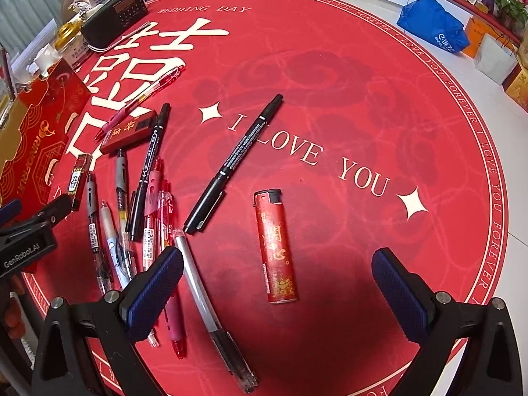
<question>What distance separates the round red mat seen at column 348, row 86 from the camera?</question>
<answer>Close to 20.2 cm.</answer>
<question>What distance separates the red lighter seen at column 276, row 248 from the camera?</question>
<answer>Close to 14.2 cm.</answer>
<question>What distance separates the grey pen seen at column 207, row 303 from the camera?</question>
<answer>Close to 13.3 cm.</answer>
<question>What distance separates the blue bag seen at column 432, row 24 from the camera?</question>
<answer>Close to 75.2 cm.</answer>
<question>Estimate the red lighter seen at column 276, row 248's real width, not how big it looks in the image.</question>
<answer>That'd be about 1.9 cm.</answer>
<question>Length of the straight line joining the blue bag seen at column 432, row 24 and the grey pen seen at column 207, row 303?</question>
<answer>Best guess: 140.9 cm.</answer>
